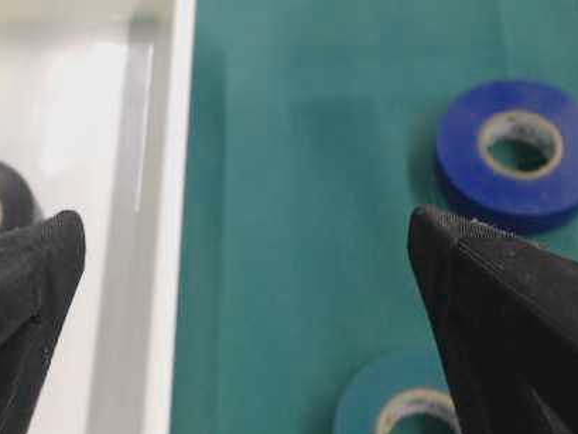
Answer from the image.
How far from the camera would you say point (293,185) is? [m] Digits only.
0.432
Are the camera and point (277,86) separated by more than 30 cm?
Yes.
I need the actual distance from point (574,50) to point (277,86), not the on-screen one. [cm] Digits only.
15.3
